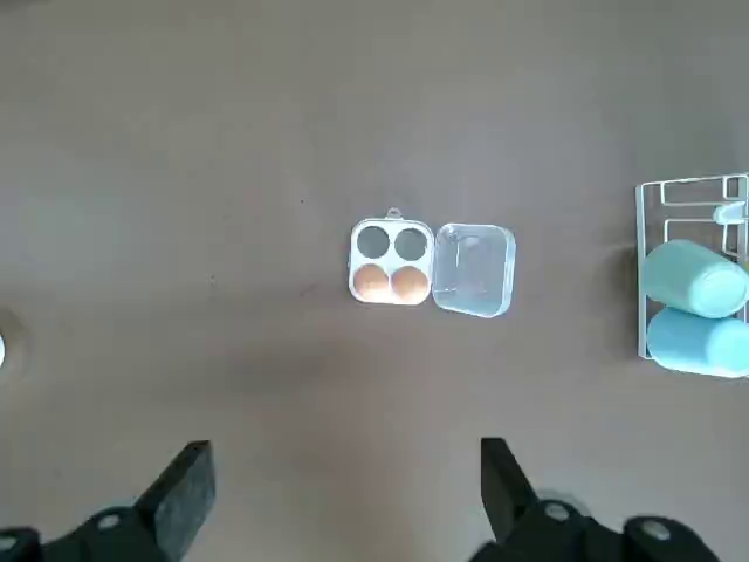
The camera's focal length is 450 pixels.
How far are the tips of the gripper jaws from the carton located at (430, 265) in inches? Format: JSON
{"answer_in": 16.3}
